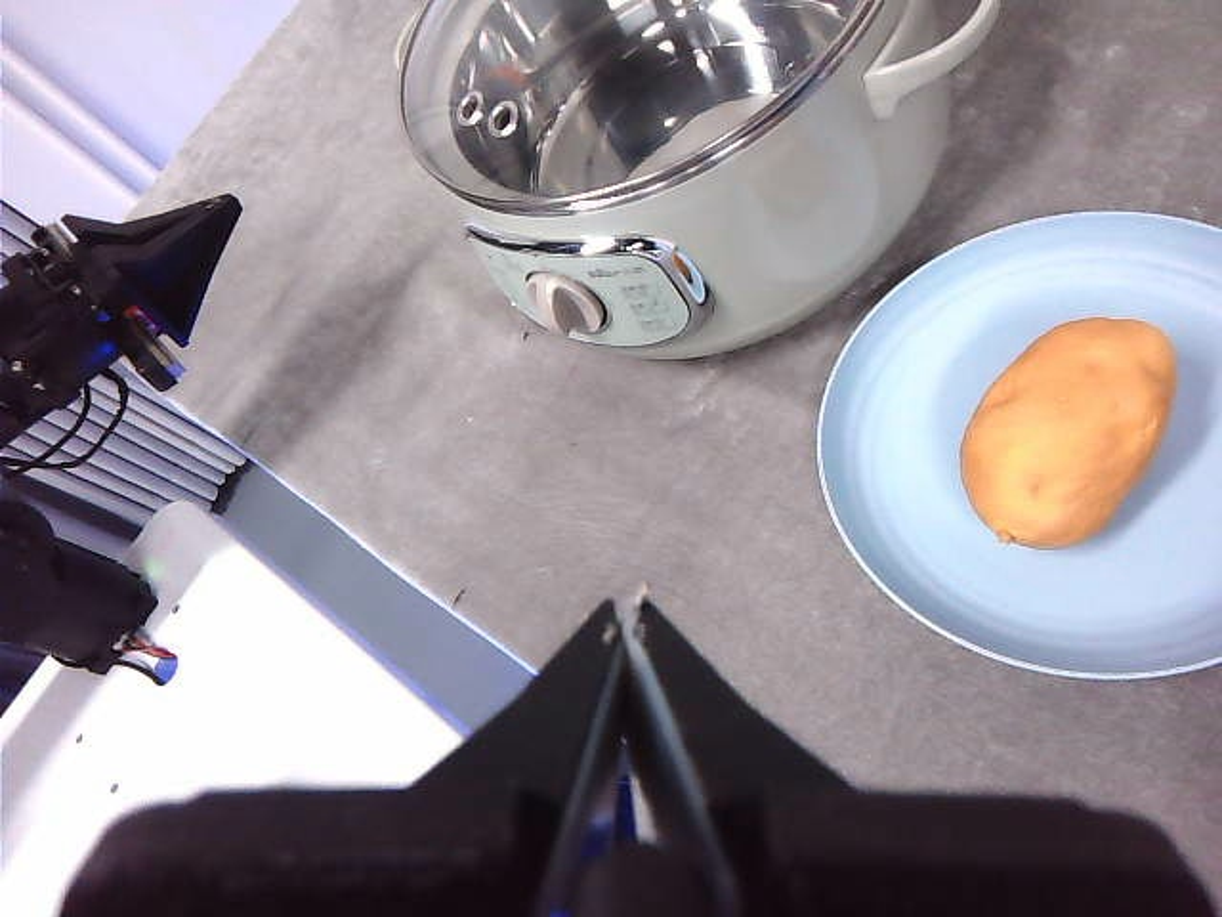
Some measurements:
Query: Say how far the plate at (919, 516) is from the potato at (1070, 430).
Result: 0.079 m
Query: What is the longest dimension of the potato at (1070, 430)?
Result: 0.095 m
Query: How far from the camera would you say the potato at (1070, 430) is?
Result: 0.306 m
